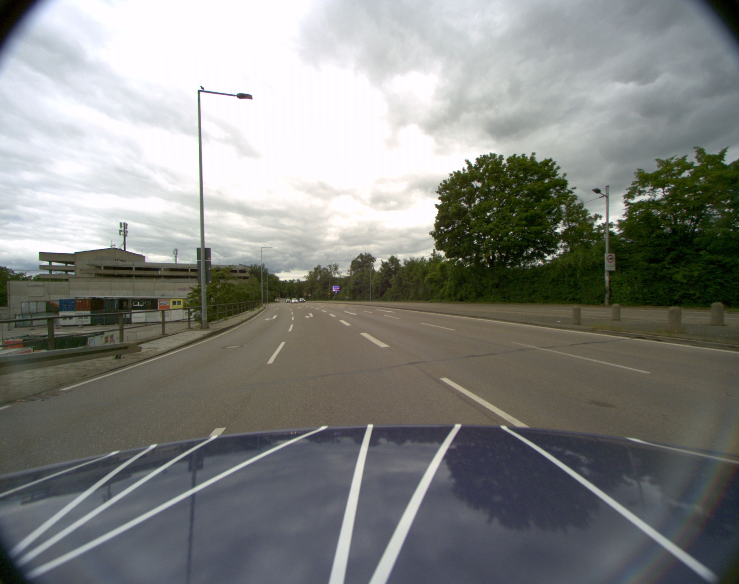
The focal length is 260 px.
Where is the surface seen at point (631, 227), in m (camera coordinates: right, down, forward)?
(17.93, -4.63, 17.85)

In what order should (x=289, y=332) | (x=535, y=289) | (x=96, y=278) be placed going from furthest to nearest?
(x=96, y=278)
(x=535, y=289)
(x=289, y=332)

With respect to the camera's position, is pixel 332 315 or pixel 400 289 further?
pixel 400 289

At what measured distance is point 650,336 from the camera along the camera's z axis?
726 cm

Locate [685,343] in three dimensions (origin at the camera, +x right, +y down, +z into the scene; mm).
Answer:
(7959, 1216, 6558)

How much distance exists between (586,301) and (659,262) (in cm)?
448

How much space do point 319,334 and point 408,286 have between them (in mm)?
34271

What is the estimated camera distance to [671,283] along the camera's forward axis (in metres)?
15.5

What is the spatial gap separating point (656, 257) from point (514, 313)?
9709 mm

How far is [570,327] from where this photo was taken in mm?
10228

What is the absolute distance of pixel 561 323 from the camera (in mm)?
11273

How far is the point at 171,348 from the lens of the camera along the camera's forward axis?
8941 mm

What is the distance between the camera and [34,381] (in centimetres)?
532

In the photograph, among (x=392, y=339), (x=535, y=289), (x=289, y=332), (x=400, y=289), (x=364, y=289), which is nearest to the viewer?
(x=392, y=339)

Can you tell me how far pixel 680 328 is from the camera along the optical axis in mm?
8710

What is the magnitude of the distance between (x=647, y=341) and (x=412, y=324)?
8.31m

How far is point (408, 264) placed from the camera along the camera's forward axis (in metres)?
46.0

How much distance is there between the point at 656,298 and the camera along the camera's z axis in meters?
16.1

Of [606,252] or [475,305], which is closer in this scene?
[606,252]

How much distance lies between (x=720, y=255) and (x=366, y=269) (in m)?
53.9

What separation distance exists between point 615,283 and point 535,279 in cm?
605

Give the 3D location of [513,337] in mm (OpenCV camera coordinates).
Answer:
(4797, 1444, 8766)
